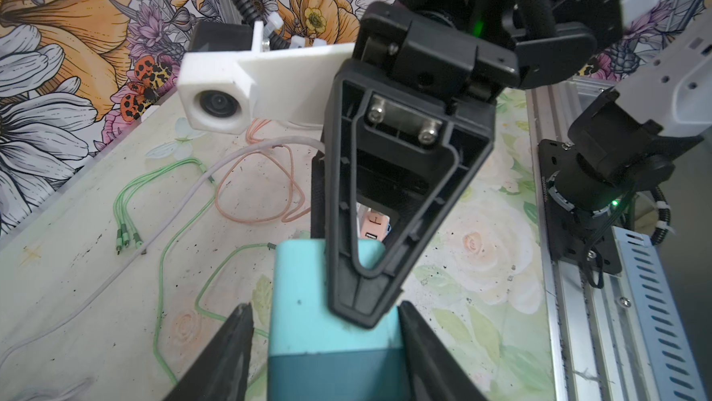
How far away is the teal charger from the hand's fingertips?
Approx. 18 mm.
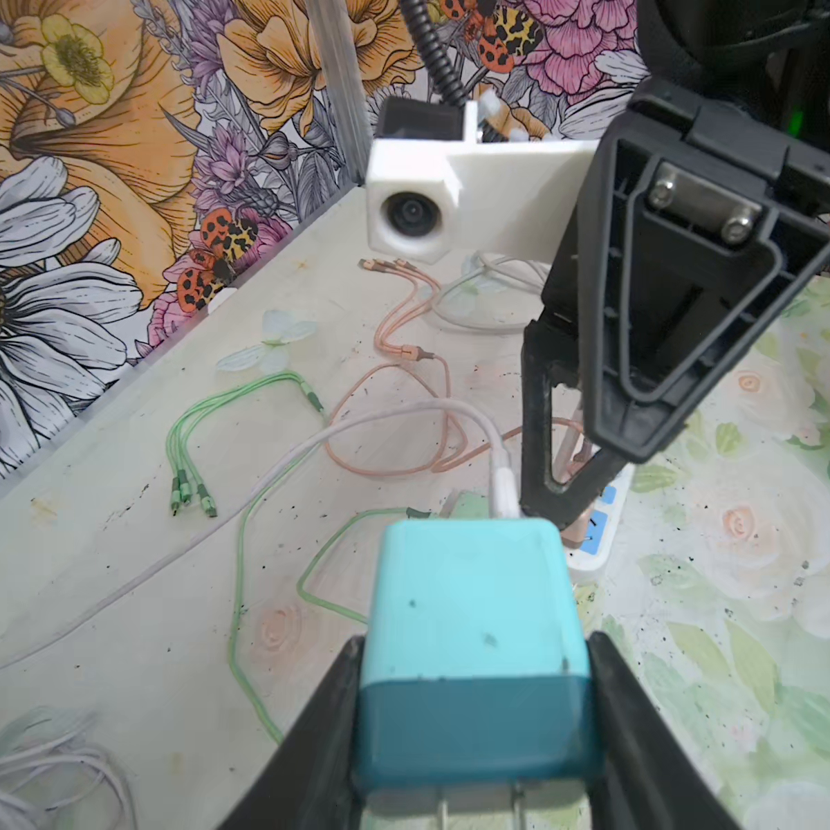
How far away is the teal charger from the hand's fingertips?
Approx. 19 mm.
